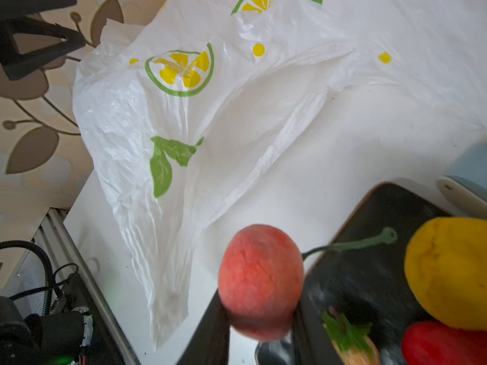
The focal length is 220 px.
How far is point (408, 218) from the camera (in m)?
0.188
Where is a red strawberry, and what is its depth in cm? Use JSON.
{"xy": [467, 351], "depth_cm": 13.1}
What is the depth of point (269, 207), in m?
0.269
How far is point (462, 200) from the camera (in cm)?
17.3
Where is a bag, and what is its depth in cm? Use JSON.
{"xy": [210, 115], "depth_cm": 20.4}
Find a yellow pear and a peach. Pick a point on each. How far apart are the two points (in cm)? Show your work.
Yellow pear: pixel (477, 276), depth ~ 12.1 cm
Peach: pixel (259, 280), depth ~ 7.3 cm
Offset across the image ~ 12.1 cm
Depth offset = 12.1 - 7.3 = 4.8 cm
Straight-line distance = sqrt(offset across the image**2 + depth offset**2) = sqrt(12.1**2 + 4.8**2) = 13.0 cm
